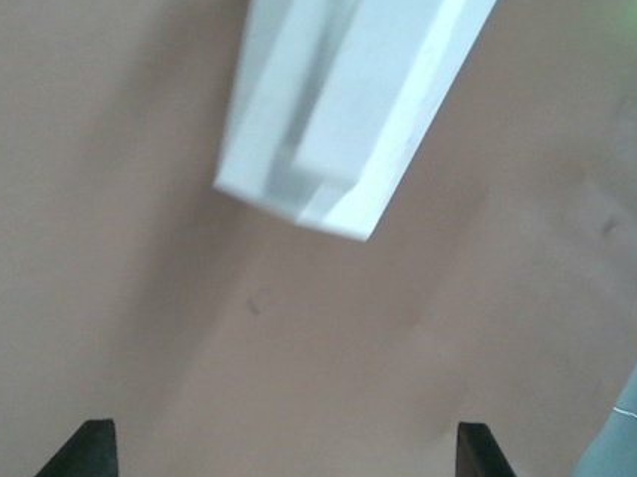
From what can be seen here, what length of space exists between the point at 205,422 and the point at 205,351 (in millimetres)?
72

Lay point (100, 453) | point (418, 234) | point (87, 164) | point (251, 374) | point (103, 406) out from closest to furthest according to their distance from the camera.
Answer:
1. point (100, 453)
2. point (87, 164)
3. point (103, 406)
4. point (251, 374)
5. point (418, 234)

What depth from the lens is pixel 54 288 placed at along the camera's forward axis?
1.598 ft

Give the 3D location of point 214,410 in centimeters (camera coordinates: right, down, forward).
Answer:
(-10.0, 16.6, 55.7)

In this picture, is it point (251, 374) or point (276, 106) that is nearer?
point (276, 106)

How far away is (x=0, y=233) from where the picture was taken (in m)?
0.466

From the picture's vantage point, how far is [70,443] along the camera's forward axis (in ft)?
0.440

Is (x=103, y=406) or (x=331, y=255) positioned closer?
(x=103, y=406)

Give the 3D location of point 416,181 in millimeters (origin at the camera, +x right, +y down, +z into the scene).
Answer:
(102, -59, 599)

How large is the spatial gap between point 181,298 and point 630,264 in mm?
560

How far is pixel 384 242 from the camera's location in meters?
0.595

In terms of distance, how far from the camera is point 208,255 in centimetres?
53.1

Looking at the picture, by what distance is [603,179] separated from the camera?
0.692 m

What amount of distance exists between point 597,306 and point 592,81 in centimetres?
27.5

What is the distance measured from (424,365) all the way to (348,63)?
0.450m

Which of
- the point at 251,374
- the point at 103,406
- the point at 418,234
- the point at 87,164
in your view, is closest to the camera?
the point at 87,164

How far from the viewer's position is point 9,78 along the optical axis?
0.452 metres

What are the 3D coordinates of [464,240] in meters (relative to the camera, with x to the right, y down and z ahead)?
(0.160, 0.002, 0.632)

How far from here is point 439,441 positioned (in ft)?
2.174

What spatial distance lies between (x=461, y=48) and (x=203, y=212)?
1.003 feet

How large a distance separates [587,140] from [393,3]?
51.3cm

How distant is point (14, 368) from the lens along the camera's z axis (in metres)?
0.485

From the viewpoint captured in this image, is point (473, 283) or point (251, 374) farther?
point (473, 283)
